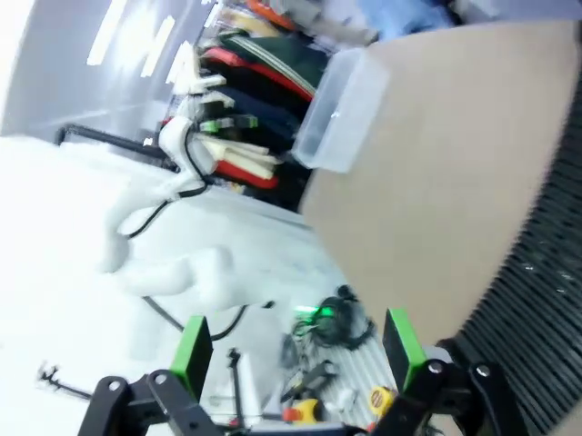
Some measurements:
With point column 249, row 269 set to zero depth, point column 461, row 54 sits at -459 millimeters.
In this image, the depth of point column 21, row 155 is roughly 1527 millimeters.
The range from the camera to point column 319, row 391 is 851 millimeters.
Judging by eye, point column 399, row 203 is 590 millimeters from the camera.
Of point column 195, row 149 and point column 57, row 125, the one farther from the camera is point column 57, row 125.
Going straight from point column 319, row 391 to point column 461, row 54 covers 903 millimeters.
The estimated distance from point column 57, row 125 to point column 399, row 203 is 3012 millimeters.
